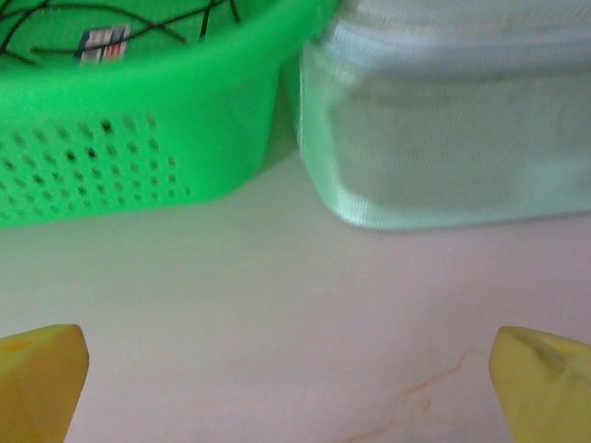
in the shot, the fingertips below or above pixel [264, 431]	above
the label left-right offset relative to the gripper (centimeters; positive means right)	-13.0
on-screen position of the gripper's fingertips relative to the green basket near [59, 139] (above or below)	below
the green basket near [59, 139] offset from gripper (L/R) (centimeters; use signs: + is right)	-7.5
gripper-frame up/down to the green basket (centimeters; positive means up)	3.1
